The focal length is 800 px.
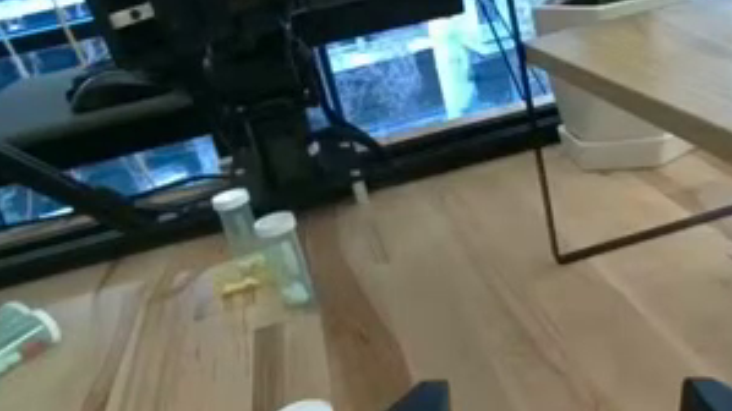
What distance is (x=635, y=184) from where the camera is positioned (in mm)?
610

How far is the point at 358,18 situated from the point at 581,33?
2.205 feet

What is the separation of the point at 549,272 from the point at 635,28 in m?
0.166

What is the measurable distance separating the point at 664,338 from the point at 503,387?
90mm

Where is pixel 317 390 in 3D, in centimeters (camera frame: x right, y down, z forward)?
(-2.6, 10.3, 44.7)

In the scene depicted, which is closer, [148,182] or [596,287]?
[596,287]

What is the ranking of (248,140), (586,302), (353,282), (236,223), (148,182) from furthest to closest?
(148,182)
(248,140)
(236,223)
(353,282)
(586,302)

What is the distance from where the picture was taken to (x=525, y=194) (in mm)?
646

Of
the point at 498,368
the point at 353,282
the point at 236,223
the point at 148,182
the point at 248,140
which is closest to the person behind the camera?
the point at 498,368

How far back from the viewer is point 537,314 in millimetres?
460

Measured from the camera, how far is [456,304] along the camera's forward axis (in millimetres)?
497

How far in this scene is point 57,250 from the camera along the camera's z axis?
0.746 m

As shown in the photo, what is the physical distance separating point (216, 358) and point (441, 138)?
0.369m

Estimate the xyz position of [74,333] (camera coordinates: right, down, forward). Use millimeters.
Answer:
(-207, 95, 610)

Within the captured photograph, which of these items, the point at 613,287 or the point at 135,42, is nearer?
the point at 613,287

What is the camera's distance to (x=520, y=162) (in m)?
0.729

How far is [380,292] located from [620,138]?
248 millimetres

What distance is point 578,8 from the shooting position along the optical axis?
596 millimetres

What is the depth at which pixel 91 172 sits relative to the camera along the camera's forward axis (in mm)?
1093

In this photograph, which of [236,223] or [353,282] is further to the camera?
[236,223]

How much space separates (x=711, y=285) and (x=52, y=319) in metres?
0.486

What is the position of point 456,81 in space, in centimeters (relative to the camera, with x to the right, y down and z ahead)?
(35.4, -46.5, 304.4)

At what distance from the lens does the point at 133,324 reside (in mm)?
598
